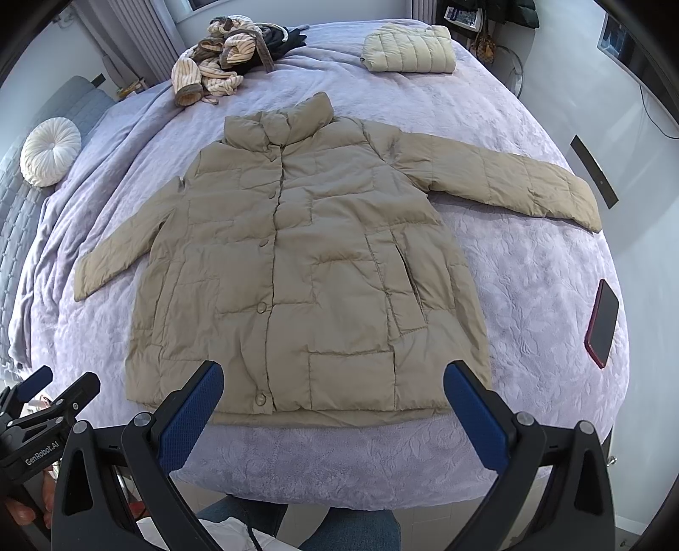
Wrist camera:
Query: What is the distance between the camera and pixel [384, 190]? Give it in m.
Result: Approximately 0.370 m.
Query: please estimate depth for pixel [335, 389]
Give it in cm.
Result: The camera is 28.2 cm from pixel [335, 389].
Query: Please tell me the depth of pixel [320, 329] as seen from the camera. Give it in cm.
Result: The camera is 31.5 cm from pixel [320, 329].
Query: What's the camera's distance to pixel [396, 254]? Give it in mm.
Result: Somewhere near 339 mm.
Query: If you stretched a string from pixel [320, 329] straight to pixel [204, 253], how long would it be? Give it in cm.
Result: Roughly 23.7 cm.
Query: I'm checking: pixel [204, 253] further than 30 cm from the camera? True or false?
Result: true
